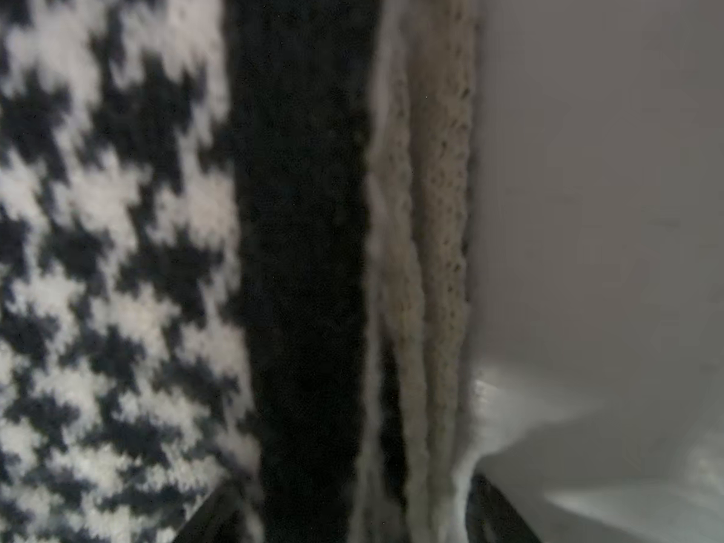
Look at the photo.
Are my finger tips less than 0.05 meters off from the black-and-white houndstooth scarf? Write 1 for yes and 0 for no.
0
